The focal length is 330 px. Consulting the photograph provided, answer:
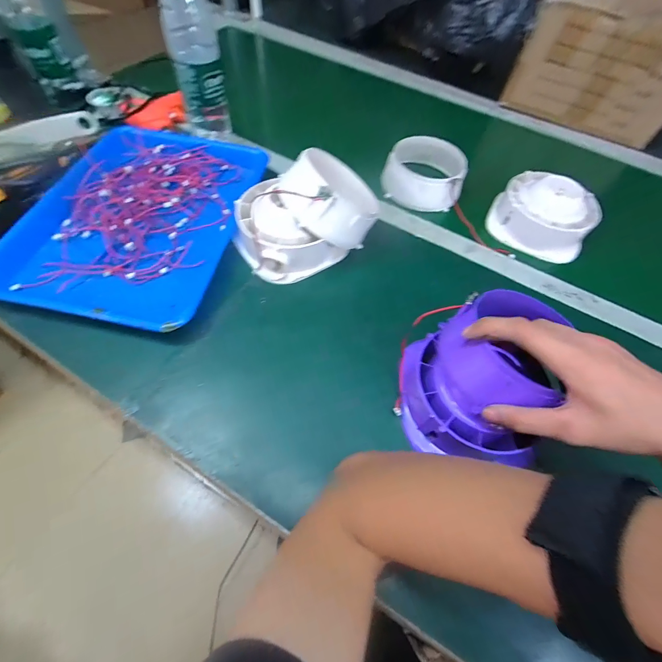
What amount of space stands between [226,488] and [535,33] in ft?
2.858

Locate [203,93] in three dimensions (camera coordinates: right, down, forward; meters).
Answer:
(-0.184, -0.343, 0.475)

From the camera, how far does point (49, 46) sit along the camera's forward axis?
538mm

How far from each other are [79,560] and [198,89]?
50.45 inches

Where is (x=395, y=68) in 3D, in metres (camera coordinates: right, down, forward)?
(0.152, -0.618, 0.774)

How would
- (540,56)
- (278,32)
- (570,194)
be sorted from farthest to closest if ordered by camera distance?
(278,32) → (540,56) → (570,194)

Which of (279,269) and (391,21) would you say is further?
(391,21)

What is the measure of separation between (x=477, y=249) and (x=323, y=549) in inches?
16.45

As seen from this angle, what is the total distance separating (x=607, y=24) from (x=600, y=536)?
0.803 m

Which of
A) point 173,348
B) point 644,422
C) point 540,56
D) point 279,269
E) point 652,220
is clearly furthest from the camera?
point 652,220

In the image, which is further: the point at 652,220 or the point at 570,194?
the point at 652,220

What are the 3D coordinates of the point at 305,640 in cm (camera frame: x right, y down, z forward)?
(-1.3, 15.5, 16.5)

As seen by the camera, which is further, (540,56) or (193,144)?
(540,56)

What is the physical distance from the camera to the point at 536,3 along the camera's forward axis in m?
0.563

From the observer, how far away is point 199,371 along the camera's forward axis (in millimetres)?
351

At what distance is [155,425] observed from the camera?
1.041 ft

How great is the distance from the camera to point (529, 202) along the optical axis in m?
0.472

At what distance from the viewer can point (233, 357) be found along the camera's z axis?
36.9cm

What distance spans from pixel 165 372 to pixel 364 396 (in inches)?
8.42

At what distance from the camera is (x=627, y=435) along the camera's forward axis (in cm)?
21.5

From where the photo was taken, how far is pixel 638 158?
0.639 metres

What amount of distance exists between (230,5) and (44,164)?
68.0cm

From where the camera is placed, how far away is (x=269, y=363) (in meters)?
0.381
